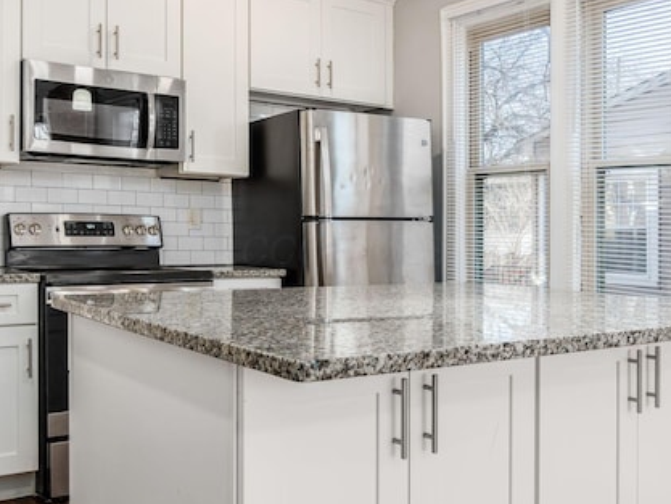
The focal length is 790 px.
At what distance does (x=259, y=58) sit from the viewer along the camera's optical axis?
386cm

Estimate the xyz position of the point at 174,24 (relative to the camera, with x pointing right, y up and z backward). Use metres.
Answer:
(-0.73, 1.03, -3.61)

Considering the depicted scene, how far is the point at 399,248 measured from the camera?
3799mm

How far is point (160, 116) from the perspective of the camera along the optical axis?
351 centimetres

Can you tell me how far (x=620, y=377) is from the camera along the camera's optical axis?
172cm

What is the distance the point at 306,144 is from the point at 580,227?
1263 millimetres

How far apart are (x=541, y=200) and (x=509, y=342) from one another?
252cm

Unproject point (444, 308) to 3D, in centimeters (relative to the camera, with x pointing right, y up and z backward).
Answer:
(25, -13, -179)

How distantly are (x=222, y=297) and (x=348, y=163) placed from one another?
1.72 metres

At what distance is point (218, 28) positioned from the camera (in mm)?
3737

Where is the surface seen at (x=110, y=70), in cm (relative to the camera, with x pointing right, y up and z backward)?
(-97, 78, -342)

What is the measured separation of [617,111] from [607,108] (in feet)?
0.17

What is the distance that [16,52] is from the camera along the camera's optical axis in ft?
10.5

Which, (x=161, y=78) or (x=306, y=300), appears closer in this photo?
(x=306, y=300)

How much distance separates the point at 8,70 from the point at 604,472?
271 cm

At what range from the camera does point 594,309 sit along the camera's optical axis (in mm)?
1768

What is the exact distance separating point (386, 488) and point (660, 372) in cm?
79

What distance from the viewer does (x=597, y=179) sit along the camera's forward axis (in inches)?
133

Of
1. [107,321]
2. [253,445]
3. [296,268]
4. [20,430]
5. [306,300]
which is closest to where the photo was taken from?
[253,445]

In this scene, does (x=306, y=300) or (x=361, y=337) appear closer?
(x=361, y=337)

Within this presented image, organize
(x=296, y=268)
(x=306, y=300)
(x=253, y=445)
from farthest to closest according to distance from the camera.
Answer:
(x=296, y=268) > (x=306, y=300) > (x=253, y=445)

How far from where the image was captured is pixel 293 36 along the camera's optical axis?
3971mm
